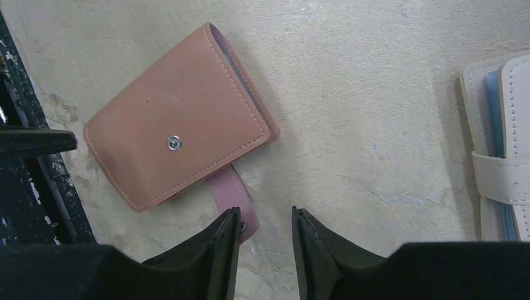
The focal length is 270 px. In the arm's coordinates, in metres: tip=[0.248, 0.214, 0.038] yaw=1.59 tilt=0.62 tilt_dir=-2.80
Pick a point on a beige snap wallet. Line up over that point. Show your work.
Beige snap wallet: pixel (186, 120)
Going straight down, the gripper lands at: (276, 200)
Offset right in the picture ≈ -0.048 m
Offset up in the picture ≈ 0.053 m
Picture right, in the arm's axes = (cos(yaw), sin(yaw)) = (cos(1.59), sin(1.59)) = (-0.019, 1.000)
Picture up, in the arm's axes = (-sin(yaw), cos(yaw)) = (-1.000, -0.019)
Move = offset right · picture right + offset up · picture up = -0.048 · (-0.019, 1.000) + 0.053 · (-1.000, -0.019) = (-0.052, -0.049) m
New position = tip + move = (0.248, 0.214) + (-0.052, -0.049) = (0.196, 0.165) m
Length of the move = √((-0.052)² + (-0.049)²) = 0.071 m
Lined up before the move (within 0.02 m)? 0.071 ≥ 0.02, so no
